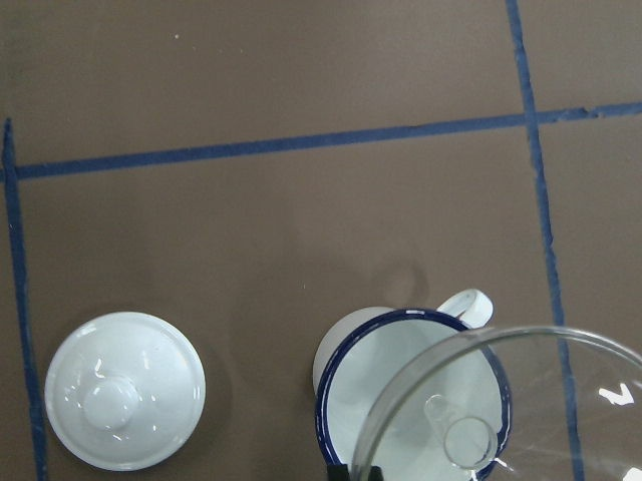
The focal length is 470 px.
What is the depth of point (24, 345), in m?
0.328
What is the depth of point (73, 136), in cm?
33.6
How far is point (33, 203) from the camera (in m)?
0.332
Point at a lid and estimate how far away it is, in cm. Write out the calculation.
Location: (125, 383)
Edge pixels: (45, 391), (204, 391)
Apparent size = 204 - 45 = 159 px
Real size: about 10.4 cm
Distance = focal length * real size / apparent size = 470 * 10.4 / 159 = 30.7 cm
